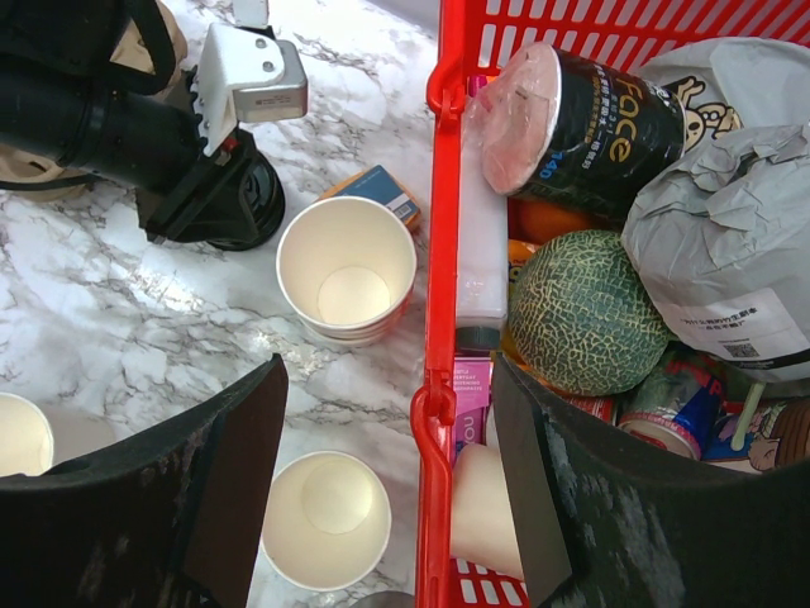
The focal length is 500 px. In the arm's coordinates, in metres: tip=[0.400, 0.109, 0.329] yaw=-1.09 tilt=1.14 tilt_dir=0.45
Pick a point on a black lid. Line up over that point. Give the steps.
Black lid: at (471, 338)
Spot straight below the gripper: (382, 419)
Offset right in the picture ≈ 0.065 m
Offset up in the picture ≈ 0.053 m
Picture right, in the arm's axes = (cos(yaw), sin(yaw)) = (cos(-1.09), sin(-1.09)) = (0.462, -0.887)
Picture up, in the arm's axes = (-sin(yaw), cos(yaw)) = (0.887, 0.462)
Move = offset right × picture right + offset up × picture up = 0.065 × (0.462, -0.887) + 0.053 × (0.887, 0.462) = (0.077, -0.033) m
Target = tip + move = (0.400, 0.109) + (0.077, -0.033) = (0.477, 0.076) m
Length of the move = √(0.077² + (-0.033)²) = 0.084 m
Lined up already (within 0.02 m)? 0.084 ≥ 0.02, so no
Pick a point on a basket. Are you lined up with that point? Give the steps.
Basket: at (614, 32)
Spot straight below the gripper: (382, 419)
Offset right in the picture ≈ 0.172 m
Offset up in the picture ≈ 0.273 m
Picture right, in the arm's axes = (cos(yaw), sin(yaw)) = (cos(-1.09), sin(-1.09)) = (0.462, -0.887)
Picture up, in the arm's axes = (-sin(yaw), cos(yaw)) = (0.887, 0.462)
Move = offset right × picture right + offset up × picture up = 0.172 × (0.462, -0.887) + 0.273 × (0.887, 0.462) = (0.322, -0.026) m
Target = tip + move = (0.400, 0.109) + (0.322, -0.026) = (0.722, 0.083) m
Length of the move = √(0.322² + (-0.026)²) = 0.323 m
Lined up (within 0.02 m)? 0.323 ≥ 0.02, so no
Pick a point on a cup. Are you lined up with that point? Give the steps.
Cup: at (327, 516)
Spot straight below the gripper: (382, 419)
Offset right in the picture ≈ -0.042 m
Offset up in the picture ≈ -0.075 m
Picture right, in the arm's axes = (cos(yaw), sin(yaw)) = (cos(-1.09), sin(-1.09)) = (0.462, -0.887)
Picture up, in the arm's axes = (-sin(yaw), cos(yaw)) = (0.887, 0.462)
Move = offset right × picture right + offset up × picture up = -0.042 × (0.462, -0.887) + (-0.075) × (0.887, 0.462) = (-0.086, 0.003) m
Target = tip + move = (0.400, 0.109) + (-0.086, 0.003) = (0.314, 0.112) m
Length of the move = √((-0.086)² + 0.003²) = 0.086 m
Lined up (within 0.02 m)? 0.086 ≥ 0.02, so no
